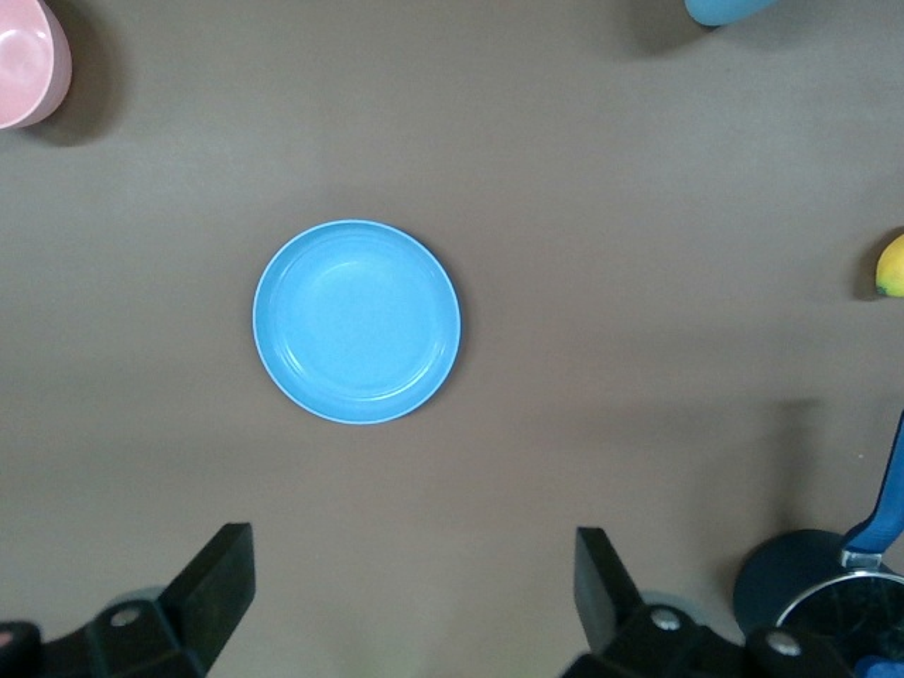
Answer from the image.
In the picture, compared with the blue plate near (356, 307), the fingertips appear lower.
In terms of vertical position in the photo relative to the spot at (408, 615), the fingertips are further up.
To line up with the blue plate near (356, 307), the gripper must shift left.
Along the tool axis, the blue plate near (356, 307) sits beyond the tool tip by 0.385m.
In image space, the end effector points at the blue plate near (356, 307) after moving up.
